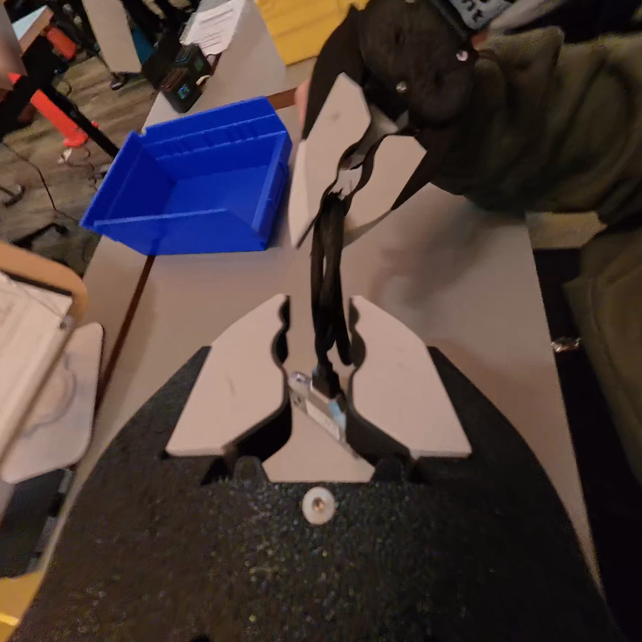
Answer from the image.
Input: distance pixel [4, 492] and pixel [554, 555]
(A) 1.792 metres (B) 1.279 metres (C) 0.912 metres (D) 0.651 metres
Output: D
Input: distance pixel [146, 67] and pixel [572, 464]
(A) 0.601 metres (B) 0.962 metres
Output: B
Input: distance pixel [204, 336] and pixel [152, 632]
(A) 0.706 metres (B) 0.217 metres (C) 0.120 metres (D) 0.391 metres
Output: D
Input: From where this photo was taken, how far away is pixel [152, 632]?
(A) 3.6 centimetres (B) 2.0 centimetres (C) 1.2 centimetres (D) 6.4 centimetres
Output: A
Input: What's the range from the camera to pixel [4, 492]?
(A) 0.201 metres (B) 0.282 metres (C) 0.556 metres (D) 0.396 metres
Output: D
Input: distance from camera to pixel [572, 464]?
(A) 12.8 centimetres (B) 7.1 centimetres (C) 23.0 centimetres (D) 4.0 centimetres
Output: C
